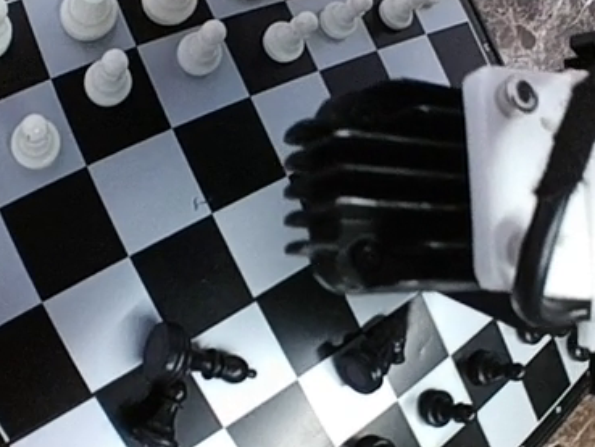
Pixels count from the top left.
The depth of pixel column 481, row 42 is 25 centimeters.
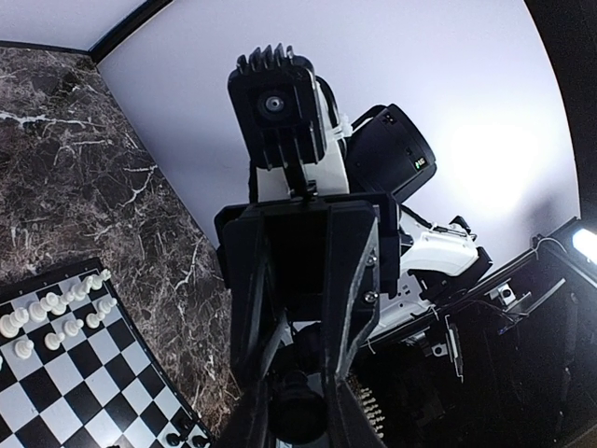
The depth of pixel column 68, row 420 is 19 centimeters.
